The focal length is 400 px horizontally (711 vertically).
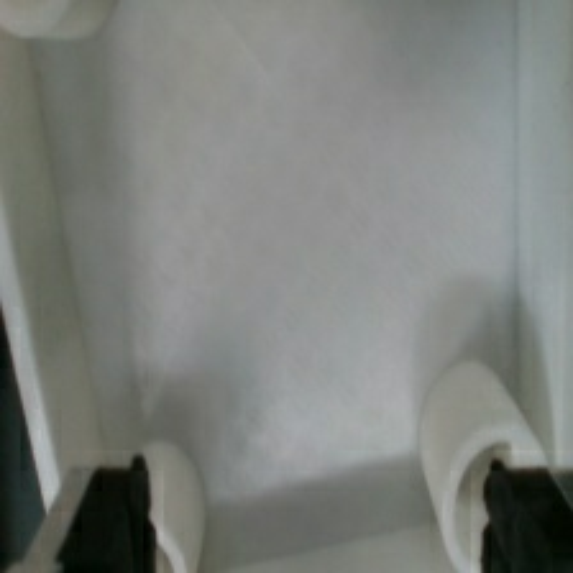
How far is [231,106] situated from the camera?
0.13 m

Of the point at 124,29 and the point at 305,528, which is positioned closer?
the point at 124,29

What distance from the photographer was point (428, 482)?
0.451 ft

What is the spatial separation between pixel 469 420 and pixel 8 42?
0.500ft

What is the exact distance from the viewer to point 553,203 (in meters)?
0.12

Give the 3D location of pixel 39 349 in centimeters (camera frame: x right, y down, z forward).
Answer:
(-7.4, 1.1, 12.0)

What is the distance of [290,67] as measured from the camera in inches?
5.07

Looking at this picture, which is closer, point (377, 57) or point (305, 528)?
point (377, 57)

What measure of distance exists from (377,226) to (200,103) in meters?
0.06

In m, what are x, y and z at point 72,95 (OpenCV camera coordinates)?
(-0.070, -0.034, 0.131)

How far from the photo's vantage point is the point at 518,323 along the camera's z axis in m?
0.14

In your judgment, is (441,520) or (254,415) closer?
(441,520)

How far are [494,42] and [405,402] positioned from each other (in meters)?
0.07

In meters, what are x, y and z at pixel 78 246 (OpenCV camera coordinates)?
(-0.072, -0.007, 0.138)

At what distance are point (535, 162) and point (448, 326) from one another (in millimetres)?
39

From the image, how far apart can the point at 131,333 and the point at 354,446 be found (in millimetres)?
83

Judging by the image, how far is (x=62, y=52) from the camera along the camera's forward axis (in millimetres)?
129

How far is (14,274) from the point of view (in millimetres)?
113

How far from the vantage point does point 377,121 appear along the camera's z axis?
5.16 inches

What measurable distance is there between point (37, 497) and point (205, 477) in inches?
2.72

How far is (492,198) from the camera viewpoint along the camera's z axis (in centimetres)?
13.4
